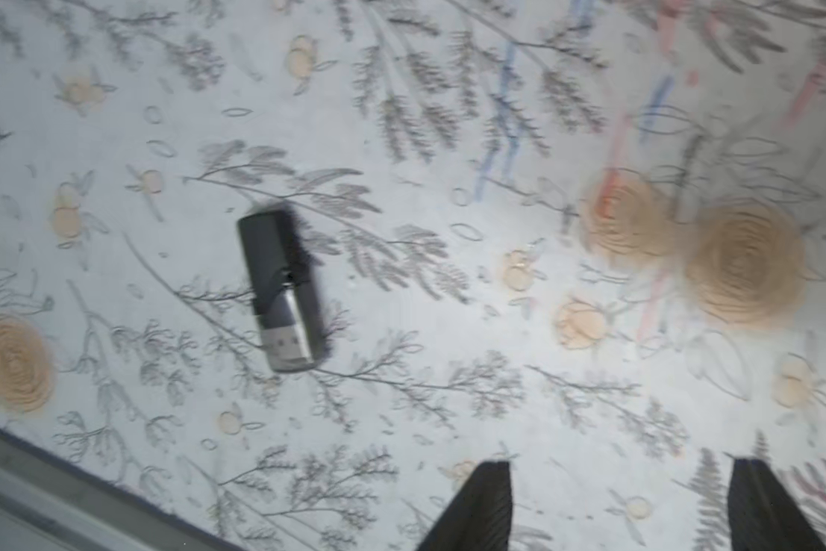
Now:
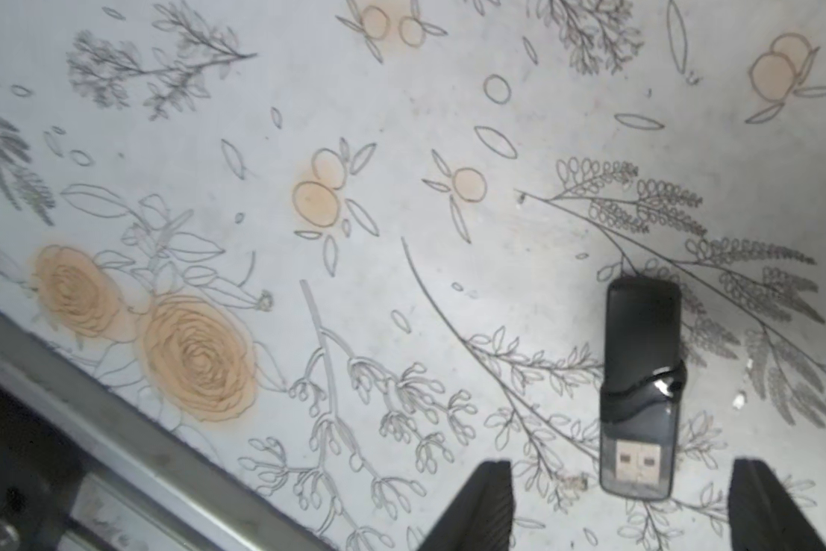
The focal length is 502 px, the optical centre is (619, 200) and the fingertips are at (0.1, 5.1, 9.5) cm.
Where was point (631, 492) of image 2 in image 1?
[291, 366]
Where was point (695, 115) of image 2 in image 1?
[265, 99]
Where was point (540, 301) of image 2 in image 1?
[214, 249]
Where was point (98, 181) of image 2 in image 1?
out of view
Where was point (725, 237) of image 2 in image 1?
[306, 172]
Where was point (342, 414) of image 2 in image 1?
[114, 376]
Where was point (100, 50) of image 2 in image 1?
out of view
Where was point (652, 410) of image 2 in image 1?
[280, 298]
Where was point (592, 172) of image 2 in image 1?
[220, 151]
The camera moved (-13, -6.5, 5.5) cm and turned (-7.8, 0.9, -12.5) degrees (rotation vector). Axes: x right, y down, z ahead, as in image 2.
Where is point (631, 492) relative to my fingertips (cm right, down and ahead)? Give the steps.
Same point in image 1: (291, 366)
Lens distortion: small
With the camera's turn undone = (291, 366) rotated by (7.8, -0.9, 12.5) degrees = (268, 221)
Disparity in x = 268 - 631 = -363 px
Pixels from centre = 268 - 619 = -351 px
Depth = (focal length * move right - pixels from centre * move ahead) / disparity = (502 * (-13) - (-351) * 5.5) / (-363) = (-6526 - (-1930.5)) / (-363) = -4595.5 / (-363) = 12.7 cm
Right of the camera ~ 0.3 cm
Down from the camera ~ 6.9 cm
From the fingertips = (right, down, depth) - fingertips = (0.3, 6.9, 12.7) - (0.1, 5.1, 9.5) = (0.2, 1.8, 3.2) cm
Between the fingers? no
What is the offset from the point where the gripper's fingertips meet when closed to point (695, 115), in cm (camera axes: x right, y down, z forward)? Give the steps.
Same point in image 1: (265, 99)
Lens distortion: small
With the camera's turn undone = (265, 99) rotated by (7.8, -0.9, 12.5) degrees = (275, -57)
Disparity in x = 275 - 695 = -420 px
Pixels from centre = 275 - 619 = -344 px
Depth = (focal length * move right - pixels from centre * move ahead) / disparity = (502 * (-13) - (-344) * 5.5) / (-420) = (-6526 - (-1892)) / (-420) = -4634 / (-420) = 11.0 cm
Right of the camera ~ 1.6 cm
Down from the camera ~ -1.7 cm
From the fingertips = (right, down, depth) - fingertips = (1.6, -1.7, 11.0) - (0.1, 5.1, 9.5) = (1.5, -6.8, 1.5) cm
Between the fingers? no
